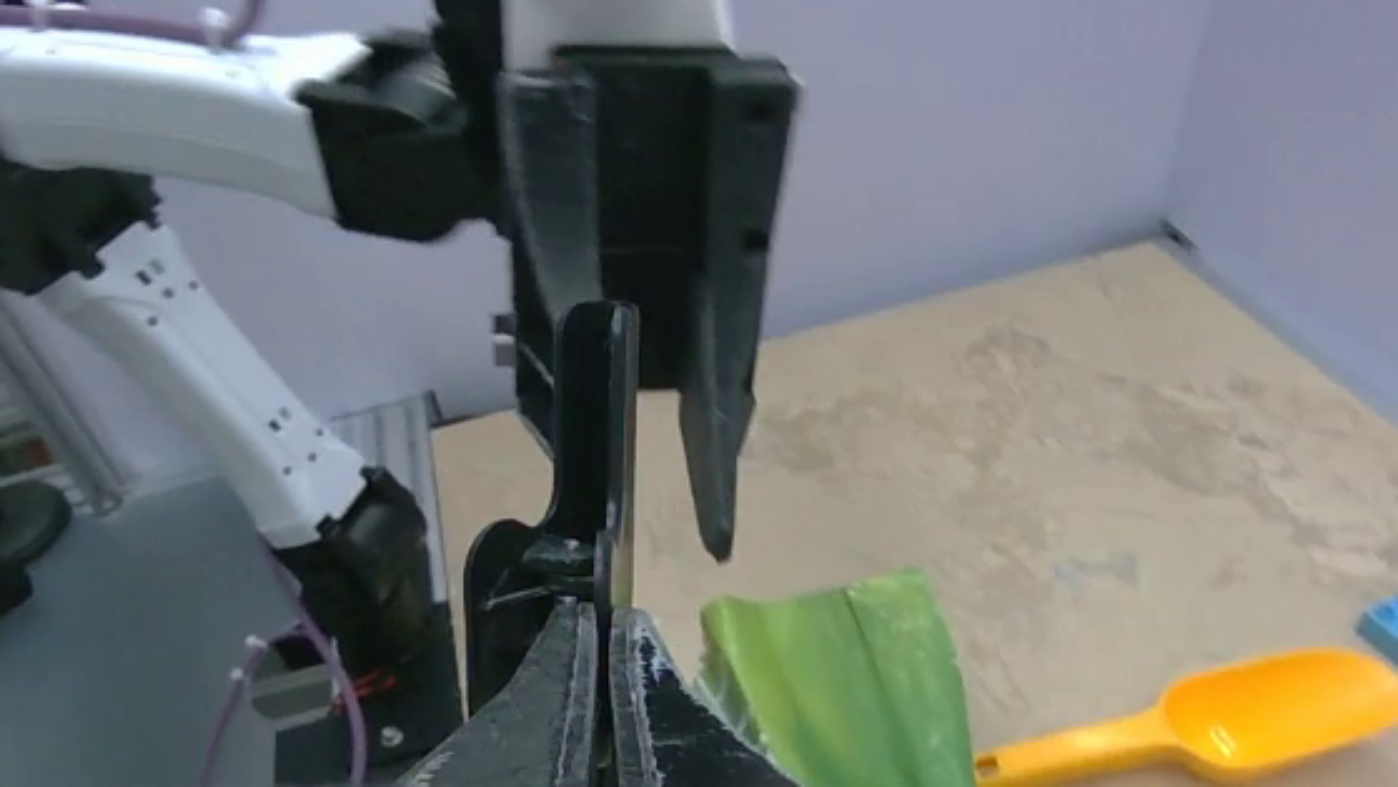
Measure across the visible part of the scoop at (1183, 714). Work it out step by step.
Real span ~ 5.0 cm
Opposite edges: (1175, 682), (1197, 772)
Apparent span = sqrt((1197 - 1175)**2 + (772 - 682)**2) = 93 px
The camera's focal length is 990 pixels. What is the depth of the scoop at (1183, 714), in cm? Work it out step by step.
Depth = focal length * real span / apparent span = 990 * 5.0 / 93 = 53.2 cm
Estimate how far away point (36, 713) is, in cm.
71.8
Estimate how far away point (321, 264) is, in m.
0.820
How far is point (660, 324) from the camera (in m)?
0.285
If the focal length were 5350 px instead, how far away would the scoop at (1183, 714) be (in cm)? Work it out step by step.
Depth = focal length * real span / apparent span = 5350 * 5.0 / 93 = 287.6 cm
